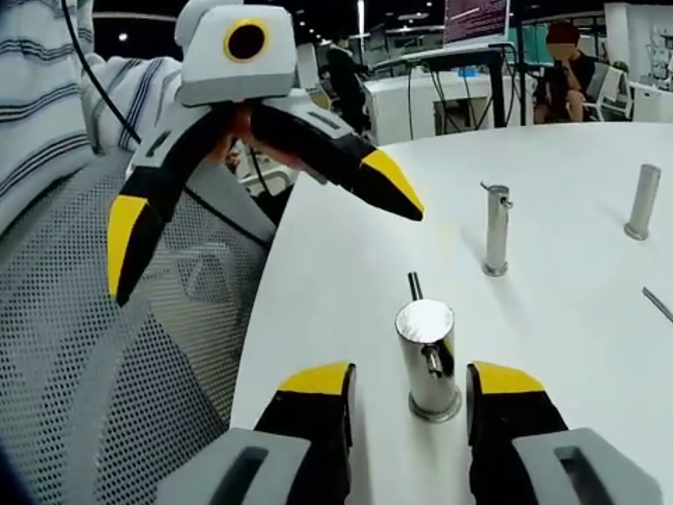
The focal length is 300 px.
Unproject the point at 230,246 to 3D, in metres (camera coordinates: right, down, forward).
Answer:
(-0.101, -0.004, 0.268)

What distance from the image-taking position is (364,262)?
237mm

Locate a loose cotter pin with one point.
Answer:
[666,314]

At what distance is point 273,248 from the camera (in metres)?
0.295

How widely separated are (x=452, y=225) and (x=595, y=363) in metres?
0.169

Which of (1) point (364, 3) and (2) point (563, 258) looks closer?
(2) point (563, 258)

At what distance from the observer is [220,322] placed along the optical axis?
0.732ft

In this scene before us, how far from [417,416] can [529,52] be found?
1.856 m

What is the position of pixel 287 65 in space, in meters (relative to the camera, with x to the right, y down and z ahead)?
(-0.037, -0.117, 0.161)

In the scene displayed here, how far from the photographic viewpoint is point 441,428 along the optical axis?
0.113 metres

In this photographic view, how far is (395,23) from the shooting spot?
4.027 metres

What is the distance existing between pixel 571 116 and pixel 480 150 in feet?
5.953

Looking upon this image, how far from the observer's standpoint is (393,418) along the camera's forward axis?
0.125 metres

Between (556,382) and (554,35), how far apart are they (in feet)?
6.970

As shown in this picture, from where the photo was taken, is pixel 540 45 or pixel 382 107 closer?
pixel 540 45

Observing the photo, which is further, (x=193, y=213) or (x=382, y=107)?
(x=382, y=107)

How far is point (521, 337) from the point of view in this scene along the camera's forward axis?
13.7 centimetres

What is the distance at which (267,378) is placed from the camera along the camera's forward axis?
0.543 ft
